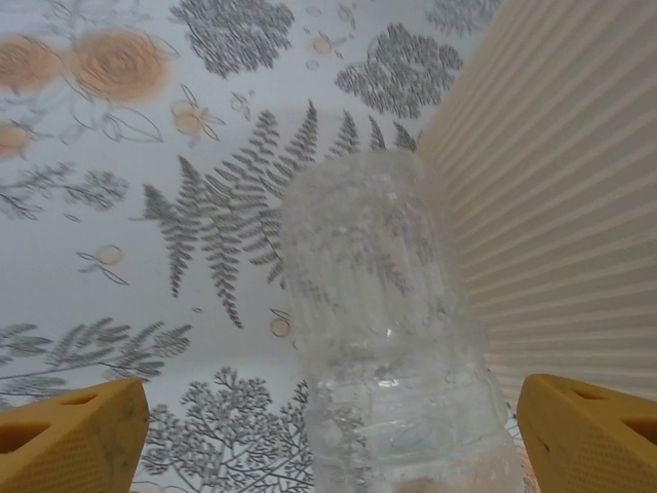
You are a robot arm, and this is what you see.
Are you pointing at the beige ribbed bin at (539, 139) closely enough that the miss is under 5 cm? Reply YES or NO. NO.
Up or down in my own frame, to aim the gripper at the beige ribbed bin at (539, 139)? Up.
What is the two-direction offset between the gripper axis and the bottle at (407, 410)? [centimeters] Right 3.0 cm and down 5.6 cm.
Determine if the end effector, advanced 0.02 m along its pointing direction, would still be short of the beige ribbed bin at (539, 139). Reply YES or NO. YES.
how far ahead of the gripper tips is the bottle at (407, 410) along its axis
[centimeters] 4.7 cm.
